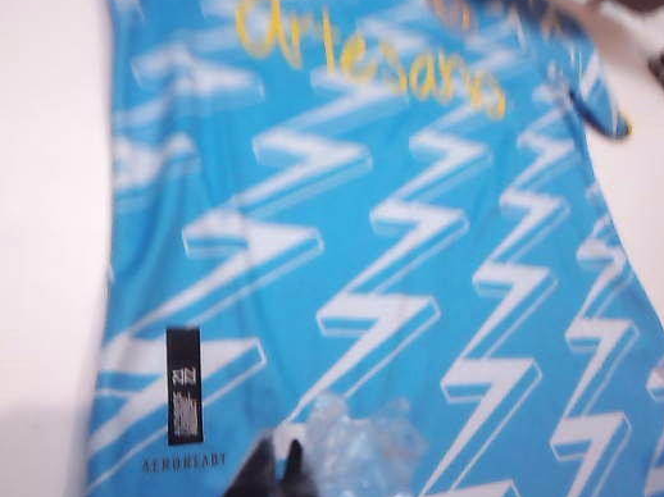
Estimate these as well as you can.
<question>is there a small black label here</question>
<answer>yes</answer>
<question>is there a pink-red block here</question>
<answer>no</answer>
